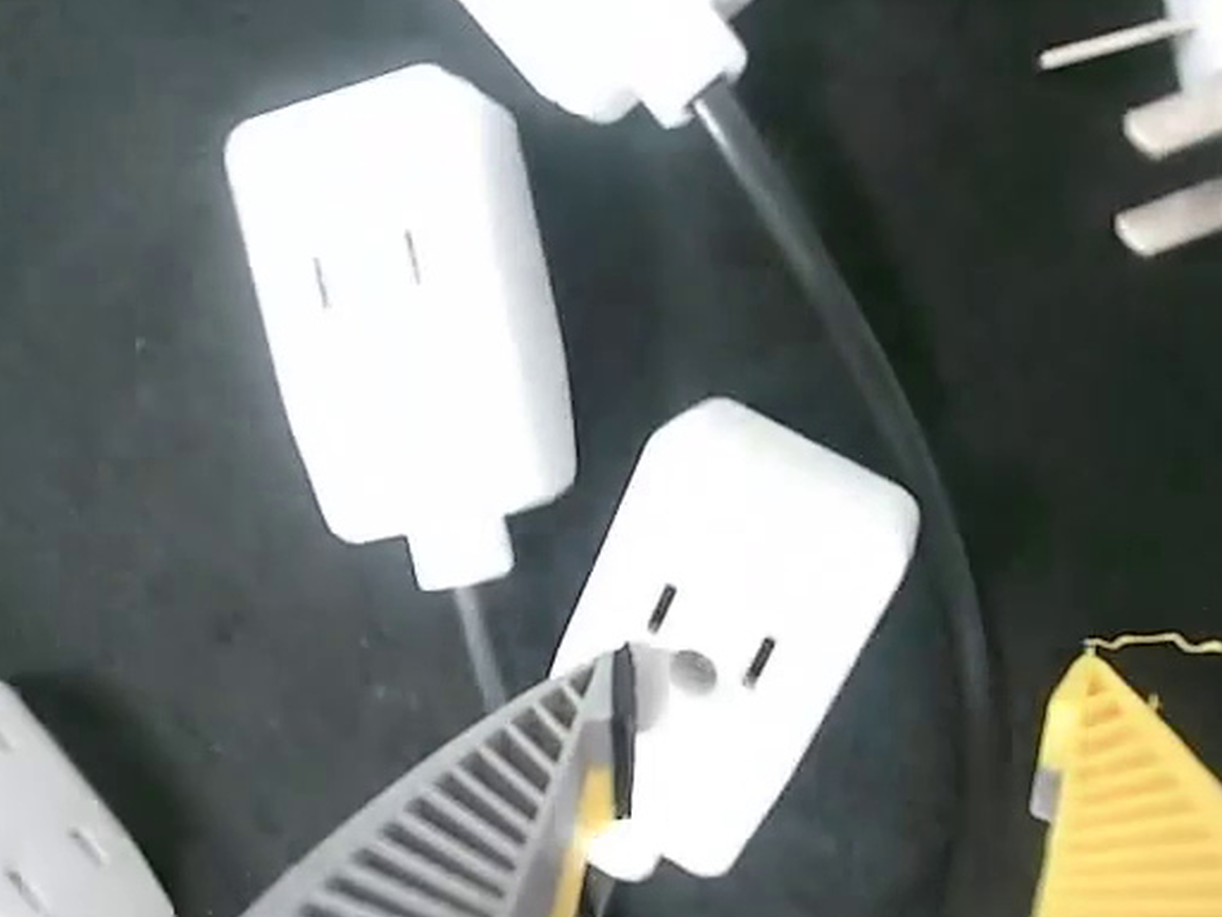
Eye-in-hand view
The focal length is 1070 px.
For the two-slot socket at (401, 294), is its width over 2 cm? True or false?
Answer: True.
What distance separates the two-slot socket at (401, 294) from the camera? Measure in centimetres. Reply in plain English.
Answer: The two-slot socket at (401, 294) appears at a camera distance of 13.1 cm.
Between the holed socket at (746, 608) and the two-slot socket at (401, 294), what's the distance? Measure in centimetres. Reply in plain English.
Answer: distance from the holed socket at (746, 608) to the two-slot socket at (401, 294) is roughly 5.7 cm
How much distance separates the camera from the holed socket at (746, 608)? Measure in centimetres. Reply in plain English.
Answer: Relative to the camera, the holed socket at (746, 608) sits at a depth of 12.8 cm.
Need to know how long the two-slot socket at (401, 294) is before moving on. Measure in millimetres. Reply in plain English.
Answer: Taking its longest dimension, the two-slot socket at (401, 294) measures about 62 mm.
